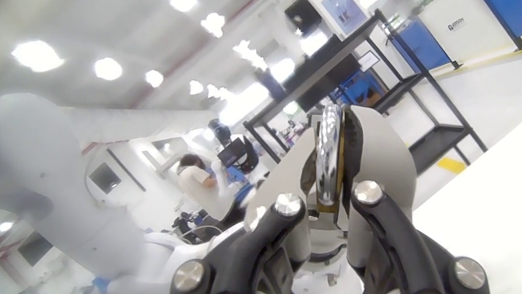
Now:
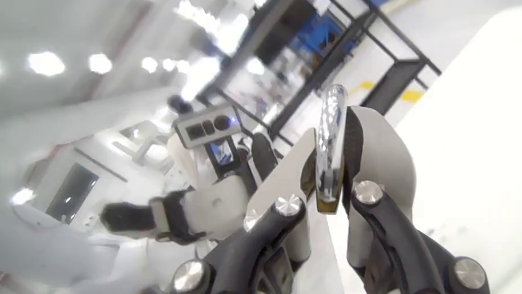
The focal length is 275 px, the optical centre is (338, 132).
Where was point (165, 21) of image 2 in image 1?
[221, 54]
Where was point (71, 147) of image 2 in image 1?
[105, 147]
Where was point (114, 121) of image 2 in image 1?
[151, 132]
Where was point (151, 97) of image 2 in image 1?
[190, 117]
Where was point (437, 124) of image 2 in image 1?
[490, 191]
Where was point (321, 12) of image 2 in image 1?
[364, 69]
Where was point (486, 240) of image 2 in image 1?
out of view
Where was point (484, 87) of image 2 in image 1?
out of view
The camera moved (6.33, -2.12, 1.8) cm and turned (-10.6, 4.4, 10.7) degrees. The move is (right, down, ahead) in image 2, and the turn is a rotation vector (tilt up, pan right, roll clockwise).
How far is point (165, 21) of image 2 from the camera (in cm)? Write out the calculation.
Same point in image 1: (221, 54)
Lens distortion: small
With the camera's turn undone = (221, 54) rotated by (10.6, -4.4, -10.7) degrees = (167, 20)
Parallax in x = 167 - 165 = 2 px, too small to triangulate
Estimated depth: about 479.3 cm
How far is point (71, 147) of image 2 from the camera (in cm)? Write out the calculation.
Same point in image 1: (105, 147)
Lens distortion: too large to triangulate
Estimated depth: about 477.1 cm
